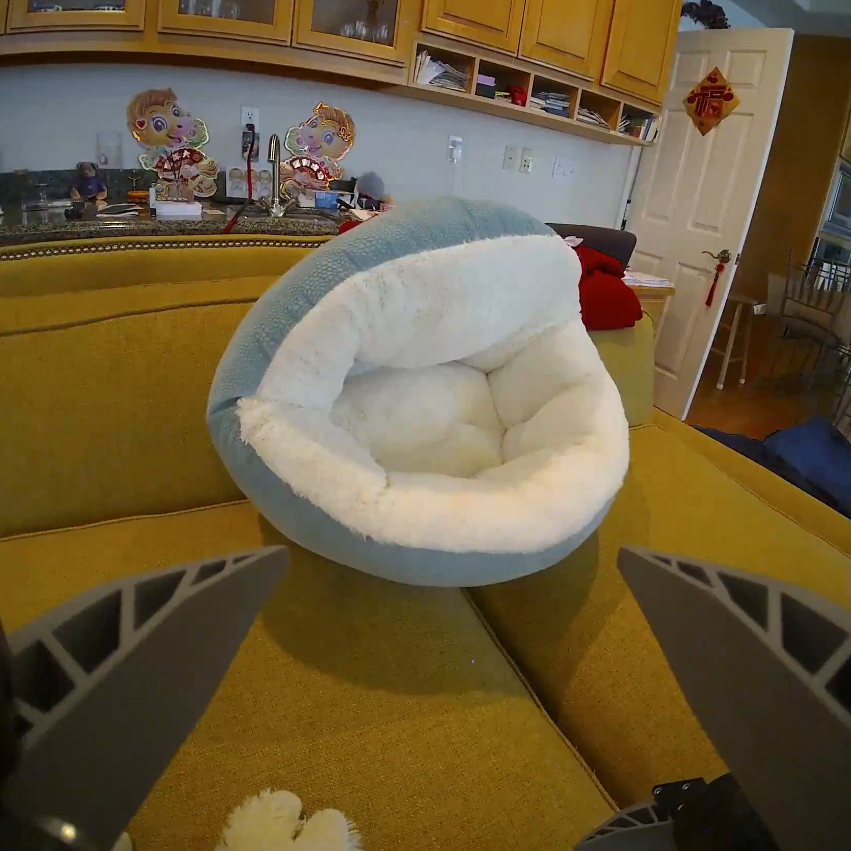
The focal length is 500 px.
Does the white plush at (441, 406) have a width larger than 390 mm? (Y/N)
N
